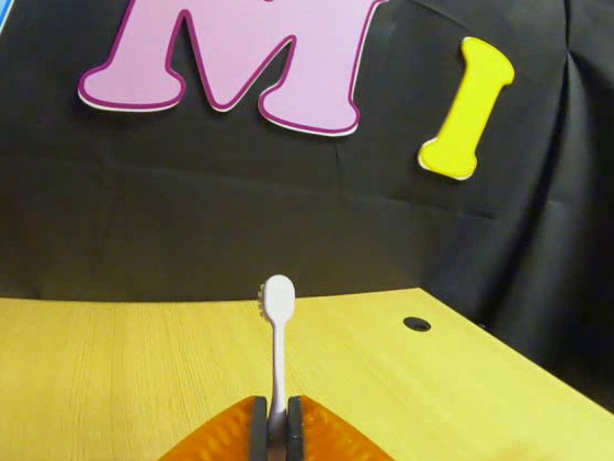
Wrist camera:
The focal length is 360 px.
Pixel x=125, y=10 further away than the toothbrush at x=277, y=349? Return a boolean.
=> True
I'd like the distance from the camera to pixel x=572, y=220.
=> 28.2 in
Which is closest to the camera between pixel x=2, y=133 and pixel x=252, y=270?
=> Pixel x=2, y=133
Which is farther away in this picture, pixel x=407, y=419 or pixel x=246, y=93?
=> Pixel x=246, y=93
